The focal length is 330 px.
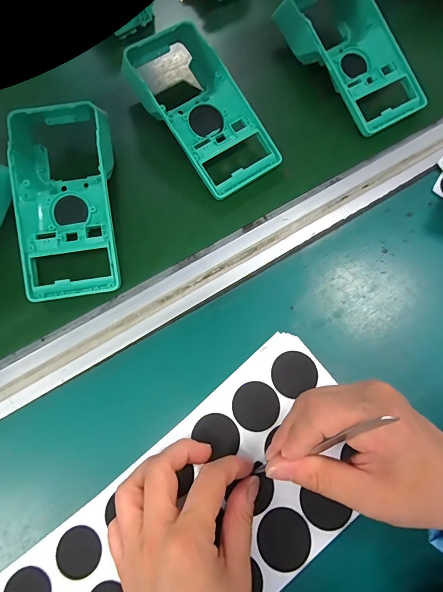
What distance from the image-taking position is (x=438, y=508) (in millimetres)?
167

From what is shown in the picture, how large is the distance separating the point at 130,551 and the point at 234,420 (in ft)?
0.32

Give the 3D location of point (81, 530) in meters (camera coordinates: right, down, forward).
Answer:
(-0.094, 0.156, 0.226)

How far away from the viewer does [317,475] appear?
180mm

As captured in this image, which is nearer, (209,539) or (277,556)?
(209,539)

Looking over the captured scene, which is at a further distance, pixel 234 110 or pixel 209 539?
pixel 234 110

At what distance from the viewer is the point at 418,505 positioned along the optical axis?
0.17 metres

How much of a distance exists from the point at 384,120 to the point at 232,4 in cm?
26.0

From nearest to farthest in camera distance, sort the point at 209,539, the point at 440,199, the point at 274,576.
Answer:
the point at 209,539, the point at 274,576, the point at 440,199

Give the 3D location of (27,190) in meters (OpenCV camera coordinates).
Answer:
(-0.175, -0.095, 0.298)

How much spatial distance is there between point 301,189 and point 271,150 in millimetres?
49

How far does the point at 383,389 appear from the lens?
180 mm

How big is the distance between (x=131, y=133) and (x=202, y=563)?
0.37m

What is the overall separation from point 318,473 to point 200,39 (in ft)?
1.27

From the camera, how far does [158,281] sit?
303mm

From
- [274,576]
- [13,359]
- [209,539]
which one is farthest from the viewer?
[13,359]

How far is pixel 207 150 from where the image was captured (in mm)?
319

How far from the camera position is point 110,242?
0.29 m

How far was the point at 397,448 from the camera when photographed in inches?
6.33

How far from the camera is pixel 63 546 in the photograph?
22.6 cm

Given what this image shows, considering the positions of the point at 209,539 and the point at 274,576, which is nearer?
the point at 209,539

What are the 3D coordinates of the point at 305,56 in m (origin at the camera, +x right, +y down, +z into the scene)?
(0.094, -0.267, 0.363)

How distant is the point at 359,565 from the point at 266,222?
278mm
